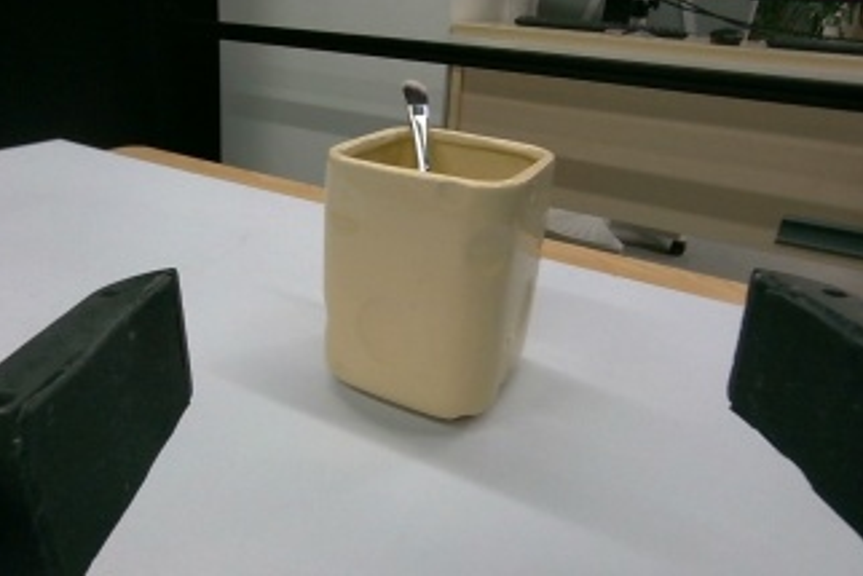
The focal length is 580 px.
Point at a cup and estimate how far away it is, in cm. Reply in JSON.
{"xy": [438, 266], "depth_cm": 21.5}
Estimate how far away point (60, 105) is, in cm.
141.7
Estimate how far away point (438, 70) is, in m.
1.48
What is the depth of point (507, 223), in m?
0.21
